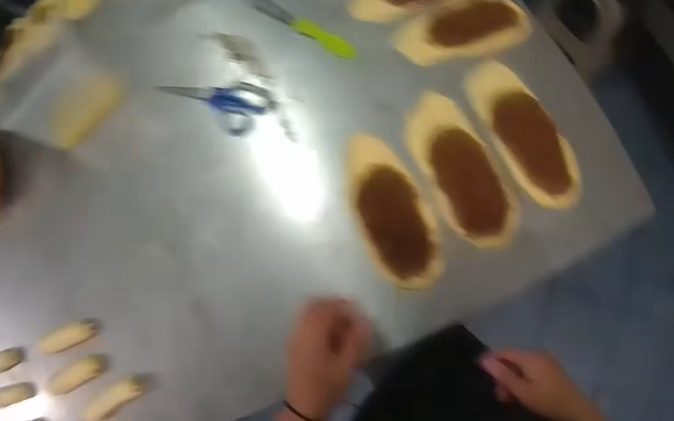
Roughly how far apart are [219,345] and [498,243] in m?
0.365

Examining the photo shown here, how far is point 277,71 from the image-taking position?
1.840ft

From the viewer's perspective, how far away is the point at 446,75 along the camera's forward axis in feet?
1.708

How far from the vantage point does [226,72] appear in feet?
1.869

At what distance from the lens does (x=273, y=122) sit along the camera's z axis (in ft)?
1.809

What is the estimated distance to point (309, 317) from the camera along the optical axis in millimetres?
404

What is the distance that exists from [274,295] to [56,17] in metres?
0.737

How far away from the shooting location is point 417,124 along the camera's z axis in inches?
19.98

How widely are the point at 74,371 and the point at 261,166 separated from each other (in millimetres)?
417

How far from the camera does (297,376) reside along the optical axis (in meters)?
0.383

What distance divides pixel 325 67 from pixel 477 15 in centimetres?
23.0

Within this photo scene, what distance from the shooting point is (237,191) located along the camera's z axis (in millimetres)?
537

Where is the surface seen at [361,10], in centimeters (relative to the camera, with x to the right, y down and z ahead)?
(3.5, -29.3, 56.2)

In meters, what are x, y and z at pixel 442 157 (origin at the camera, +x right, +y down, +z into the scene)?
(0.130, -0.067, 0.505)

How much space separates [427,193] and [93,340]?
50.4 centimetres

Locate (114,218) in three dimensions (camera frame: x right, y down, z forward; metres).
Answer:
(-0.324, 0.003, 0.551)

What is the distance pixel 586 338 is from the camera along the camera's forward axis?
1.182 meters
